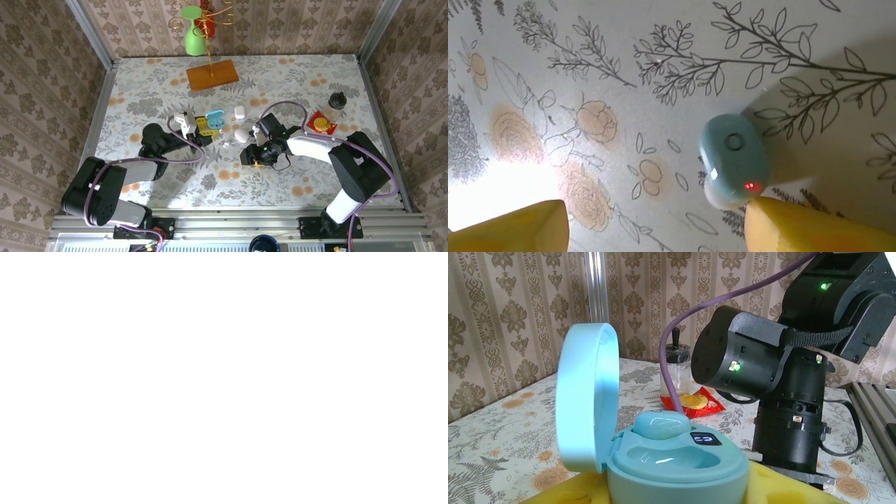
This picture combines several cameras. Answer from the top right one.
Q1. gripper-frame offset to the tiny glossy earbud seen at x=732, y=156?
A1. 1.9 cm right, 1.9 cm up, 0.1 cm forward

